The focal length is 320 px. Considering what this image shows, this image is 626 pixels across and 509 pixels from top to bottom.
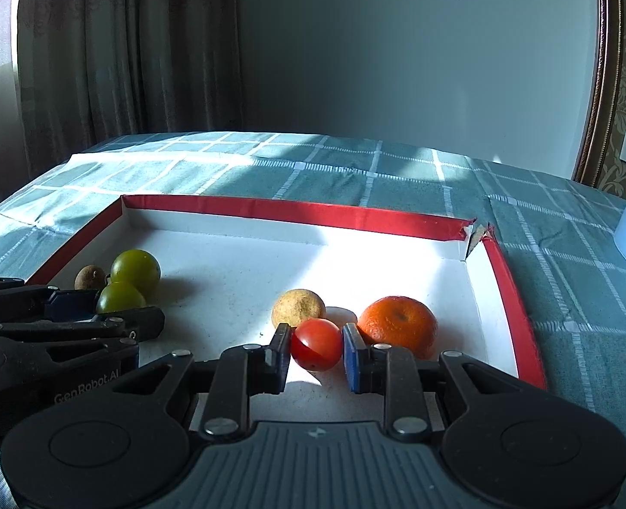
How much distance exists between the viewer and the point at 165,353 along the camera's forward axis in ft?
0.555

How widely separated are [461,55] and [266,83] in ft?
2.310

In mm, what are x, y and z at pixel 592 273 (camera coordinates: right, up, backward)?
(276, -19, -230)

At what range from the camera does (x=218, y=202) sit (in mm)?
257

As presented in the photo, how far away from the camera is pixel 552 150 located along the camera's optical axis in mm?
719

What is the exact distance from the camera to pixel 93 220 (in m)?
0.232

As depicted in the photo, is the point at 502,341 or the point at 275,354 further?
the point at 502,341

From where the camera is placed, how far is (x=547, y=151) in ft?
2.401

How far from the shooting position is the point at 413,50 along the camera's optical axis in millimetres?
797

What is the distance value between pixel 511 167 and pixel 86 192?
2.144 ft

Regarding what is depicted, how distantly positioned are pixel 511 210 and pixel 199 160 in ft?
1.342

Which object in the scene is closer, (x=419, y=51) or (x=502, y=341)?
(x=502, y=341)

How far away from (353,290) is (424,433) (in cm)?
16.1

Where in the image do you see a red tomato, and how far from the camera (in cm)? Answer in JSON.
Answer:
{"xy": [316, 343], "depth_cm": 12.6}

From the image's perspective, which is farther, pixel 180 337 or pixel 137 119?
pixel 137 119

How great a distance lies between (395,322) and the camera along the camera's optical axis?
15.2 centimetres

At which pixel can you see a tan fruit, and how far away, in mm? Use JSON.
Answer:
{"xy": [298, 307], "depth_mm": 167}

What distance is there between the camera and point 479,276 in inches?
8.33

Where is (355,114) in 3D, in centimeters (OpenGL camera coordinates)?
(14.0, 46.7, -100.2)
